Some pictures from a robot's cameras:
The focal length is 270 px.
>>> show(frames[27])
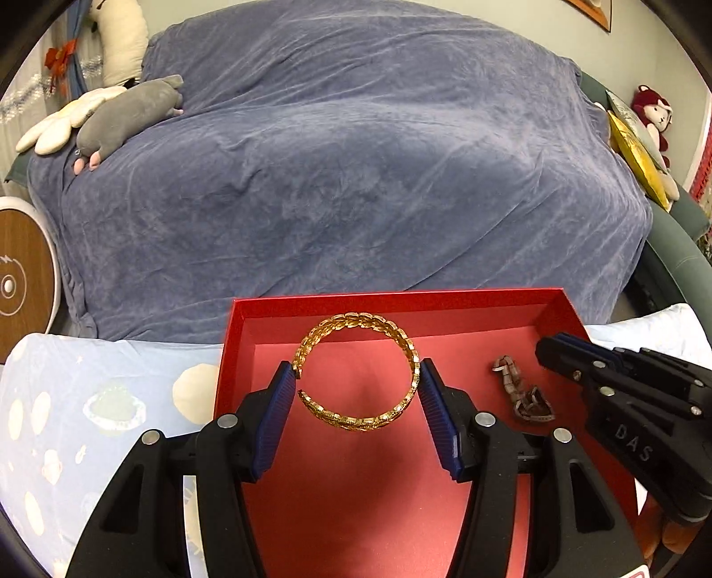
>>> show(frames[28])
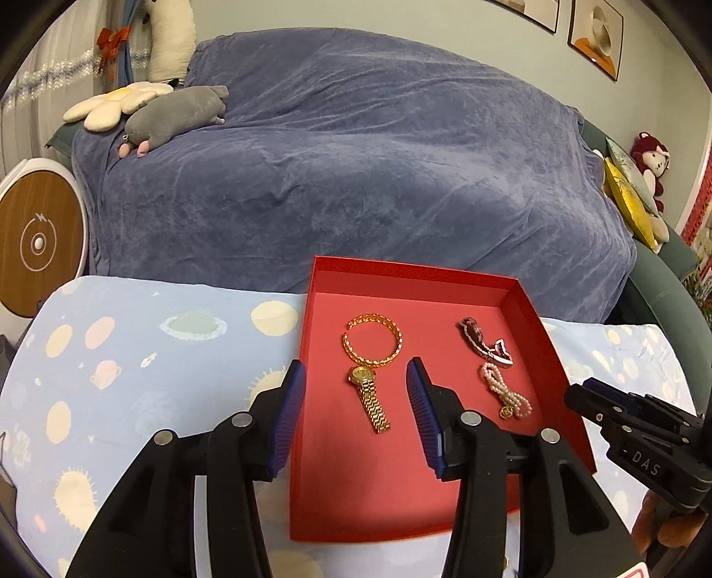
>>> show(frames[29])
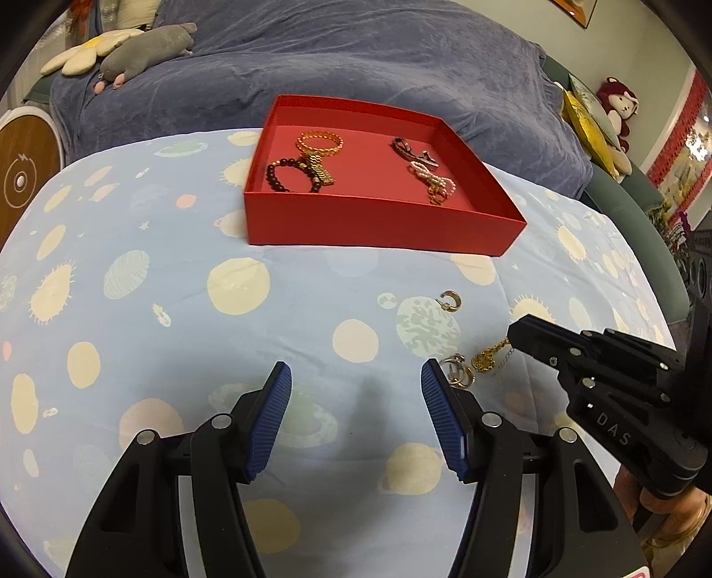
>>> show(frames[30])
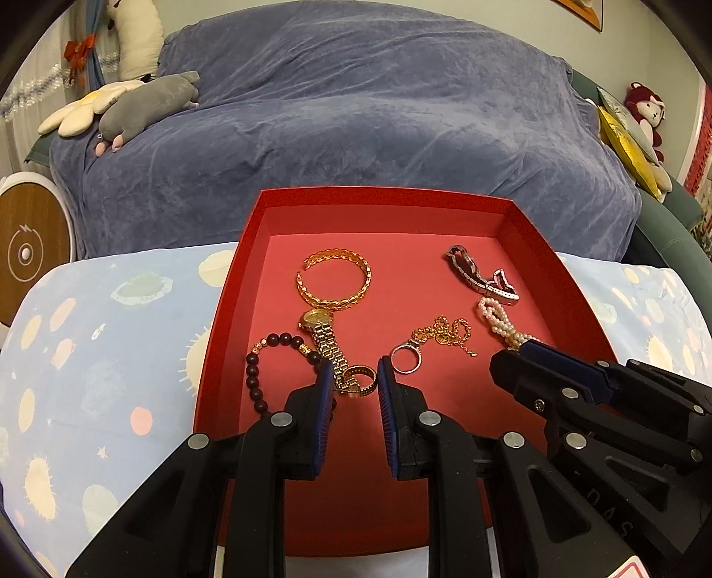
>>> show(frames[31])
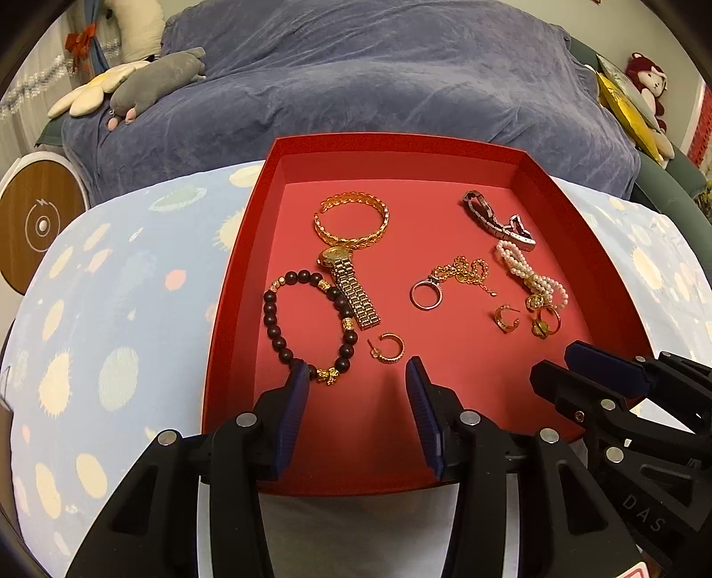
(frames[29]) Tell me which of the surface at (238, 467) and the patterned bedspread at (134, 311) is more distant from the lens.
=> the patterned bedspread at (134, 311)
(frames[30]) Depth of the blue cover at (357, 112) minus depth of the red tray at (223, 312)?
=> roughly 17.6in
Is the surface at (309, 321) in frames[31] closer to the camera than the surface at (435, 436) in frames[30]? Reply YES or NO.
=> NO
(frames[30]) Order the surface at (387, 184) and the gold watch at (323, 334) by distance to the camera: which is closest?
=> the gold watch at (323, 334)
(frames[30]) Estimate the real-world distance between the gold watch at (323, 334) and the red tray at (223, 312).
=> roughly 2.5in
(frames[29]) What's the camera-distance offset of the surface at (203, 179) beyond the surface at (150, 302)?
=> roughly 3.0in
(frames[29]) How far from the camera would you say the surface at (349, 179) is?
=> roughly 10.7in
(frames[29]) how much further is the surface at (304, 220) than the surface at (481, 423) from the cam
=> roughly 4.4in
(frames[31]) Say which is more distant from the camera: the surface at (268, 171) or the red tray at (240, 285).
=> the surface at (268, 171)
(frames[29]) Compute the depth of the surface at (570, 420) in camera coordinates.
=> roughly 6.7in
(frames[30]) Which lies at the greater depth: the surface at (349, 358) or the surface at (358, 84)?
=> the surface at (358, 84)
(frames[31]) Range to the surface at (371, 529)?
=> roughly 3.8in
